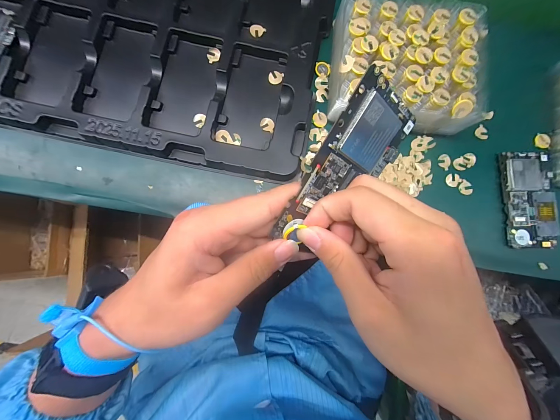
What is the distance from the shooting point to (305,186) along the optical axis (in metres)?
0.158

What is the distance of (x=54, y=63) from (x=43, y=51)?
0.018 m

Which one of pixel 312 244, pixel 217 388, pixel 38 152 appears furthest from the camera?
pixel 38 152

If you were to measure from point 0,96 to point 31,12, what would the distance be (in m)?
0.118

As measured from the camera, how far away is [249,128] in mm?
307

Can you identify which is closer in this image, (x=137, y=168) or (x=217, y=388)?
(x=217, y=388)

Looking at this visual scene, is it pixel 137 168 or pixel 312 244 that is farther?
pixel 137 168

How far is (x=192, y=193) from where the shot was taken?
301 millimetres

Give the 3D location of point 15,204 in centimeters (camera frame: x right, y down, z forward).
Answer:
(-93.3, -2.0, 84.7)

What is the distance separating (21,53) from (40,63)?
0.019 metres

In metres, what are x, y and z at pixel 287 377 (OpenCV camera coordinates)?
(0.008, 0.198, 0.285)

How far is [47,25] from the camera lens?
0.310m

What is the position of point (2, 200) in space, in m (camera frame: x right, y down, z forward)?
(-0.932, -0.033, 0.808)

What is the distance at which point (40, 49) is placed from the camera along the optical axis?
0.308 metres

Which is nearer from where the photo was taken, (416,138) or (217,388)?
(217,388)

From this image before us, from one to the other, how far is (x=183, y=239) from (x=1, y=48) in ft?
1.266

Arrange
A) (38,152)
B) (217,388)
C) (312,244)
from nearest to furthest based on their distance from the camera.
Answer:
(312,244) < (217,388) < (38,152)

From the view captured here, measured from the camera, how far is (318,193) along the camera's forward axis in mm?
167

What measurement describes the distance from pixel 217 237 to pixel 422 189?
11.20 inches

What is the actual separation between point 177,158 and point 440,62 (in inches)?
12.95

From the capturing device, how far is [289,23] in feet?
1.053

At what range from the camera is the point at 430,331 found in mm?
117

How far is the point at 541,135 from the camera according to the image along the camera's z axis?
32.6cm
